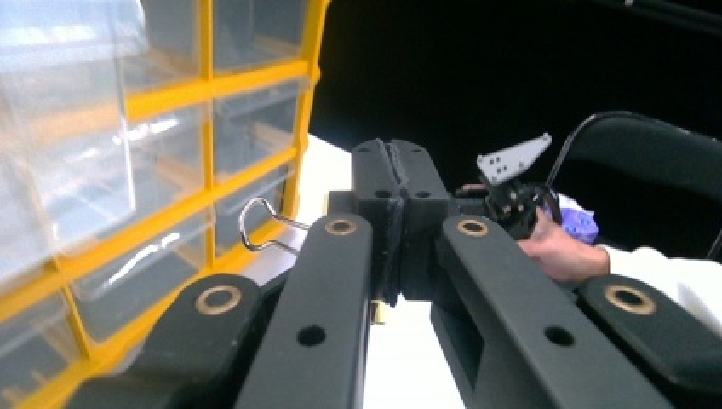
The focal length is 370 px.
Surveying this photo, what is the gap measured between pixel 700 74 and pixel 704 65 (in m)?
0.022

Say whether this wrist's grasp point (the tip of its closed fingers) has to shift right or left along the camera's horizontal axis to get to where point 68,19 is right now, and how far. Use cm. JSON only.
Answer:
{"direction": "left", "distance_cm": 7.5}

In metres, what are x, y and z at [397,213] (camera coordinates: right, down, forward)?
(0.009, 0.002, 0.090)

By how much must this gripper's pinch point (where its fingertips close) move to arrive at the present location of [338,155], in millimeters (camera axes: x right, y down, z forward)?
(-47, -85, 575)

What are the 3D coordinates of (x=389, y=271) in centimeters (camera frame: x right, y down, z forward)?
(0.7, 1.7, 9.4)

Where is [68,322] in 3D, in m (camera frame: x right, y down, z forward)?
(-0.198, 0.080, 0.249)

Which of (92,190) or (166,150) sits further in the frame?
(166,150)

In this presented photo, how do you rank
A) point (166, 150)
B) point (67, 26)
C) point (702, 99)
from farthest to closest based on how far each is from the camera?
point (702, 99) > point (166, 150) > point (67, 26)

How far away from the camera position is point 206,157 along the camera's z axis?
11.76 inches

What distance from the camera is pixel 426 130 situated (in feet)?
4.607

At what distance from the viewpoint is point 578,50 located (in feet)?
3.600

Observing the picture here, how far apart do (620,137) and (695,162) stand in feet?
0.617

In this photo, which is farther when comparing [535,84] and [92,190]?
[535,84]

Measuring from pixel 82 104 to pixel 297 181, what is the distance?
34.0 centimetres

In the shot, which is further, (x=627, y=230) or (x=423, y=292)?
(x=627, y=230)

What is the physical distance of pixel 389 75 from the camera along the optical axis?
1.380 meters

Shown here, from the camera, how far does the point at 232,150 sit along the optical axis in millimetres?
324

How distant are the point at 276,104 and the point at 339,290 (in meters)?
0.319

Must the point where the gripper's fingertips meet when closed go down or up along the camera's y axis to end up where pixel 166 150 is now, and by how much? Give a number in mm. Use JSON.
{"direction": "up", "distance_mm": 34}

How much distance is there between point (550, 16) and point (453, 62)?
31.0cm

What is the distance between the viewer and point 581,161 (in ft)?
3.650

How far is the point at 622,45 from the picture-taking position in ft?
3.433

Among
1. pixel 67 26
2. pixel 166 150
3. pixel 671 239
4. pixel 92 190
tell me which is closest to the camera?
pixel 67 26

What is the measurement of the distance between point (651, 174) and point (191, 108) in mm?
1204

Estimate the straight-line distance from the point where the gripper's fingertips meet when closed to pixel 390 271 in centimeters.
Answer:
2.6

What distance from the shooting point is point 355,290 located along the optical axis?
6.2cm

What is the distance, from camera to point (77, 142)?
110 mm
